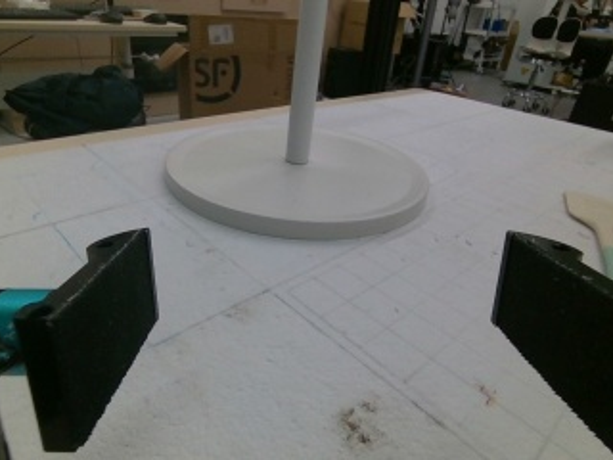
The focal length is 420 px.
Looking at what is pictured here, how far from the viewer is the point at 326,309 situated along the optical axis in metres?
0.197

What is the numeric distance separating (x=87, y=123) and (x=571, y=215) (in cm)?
105.4

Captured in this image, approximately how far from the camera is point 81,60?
179.6 cm

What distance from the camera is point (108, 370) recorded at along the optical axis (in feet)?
0.241

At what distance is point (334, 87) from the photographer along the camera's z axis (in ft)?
9.430

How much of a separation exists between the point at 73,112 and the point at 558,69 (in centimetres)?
366.7

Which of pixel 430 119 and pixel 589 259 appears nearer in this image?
pixel 589 259

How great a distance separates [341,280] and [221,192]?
10.7cm

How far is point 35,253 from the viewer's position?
20.8cm

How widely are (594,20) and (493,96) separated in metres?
1.003

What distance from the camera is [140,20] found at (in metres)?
1.479

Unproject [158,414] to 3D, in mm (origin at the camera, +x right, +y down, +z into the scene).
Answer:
(-50, 62, 135)

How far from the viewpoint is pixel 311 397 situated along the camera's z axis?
15.0cm

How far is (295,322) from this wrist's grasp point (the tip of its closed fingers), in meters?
0.081

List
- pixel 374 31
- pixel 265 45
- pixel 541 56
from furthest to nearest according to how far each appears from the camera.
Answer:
pixel 541 56 > pixel 265 45 > pixel 374 31

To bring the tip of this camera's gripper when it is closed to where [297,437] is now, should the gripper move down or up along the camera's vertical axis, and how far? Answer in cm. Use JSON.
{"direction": "down", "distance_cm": 6.2}

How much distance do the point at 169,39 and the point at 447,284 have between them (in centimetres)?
197.2

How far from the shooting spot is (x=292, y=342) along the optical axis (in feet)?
0.573

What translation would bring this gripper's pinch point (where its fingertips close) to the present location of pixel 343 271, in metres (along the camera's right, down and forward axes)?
(0.016, 0.016, 0.117)

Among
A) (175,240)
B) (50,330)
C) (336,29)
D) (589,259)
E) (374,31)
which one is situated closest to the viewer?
(50,330)

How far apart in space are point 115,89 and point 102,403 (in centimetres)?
114.4

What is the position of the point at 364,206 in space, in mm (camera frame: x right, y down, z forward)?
(39, -16, 282)

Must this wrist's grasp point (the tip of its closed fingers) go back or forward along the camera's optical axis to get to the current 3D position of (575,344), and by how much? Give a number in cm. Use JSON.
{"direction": "back", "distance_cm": 3.5}

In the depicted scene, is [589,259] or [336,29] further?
[336,29]

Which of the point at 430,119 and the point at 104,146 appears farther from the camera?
the point at 430,119

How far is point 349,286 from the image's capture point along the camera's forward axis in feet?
0.710

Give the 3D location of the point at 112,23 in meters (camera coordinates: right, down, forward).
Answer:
(-0.655, -0.695, 1.349)
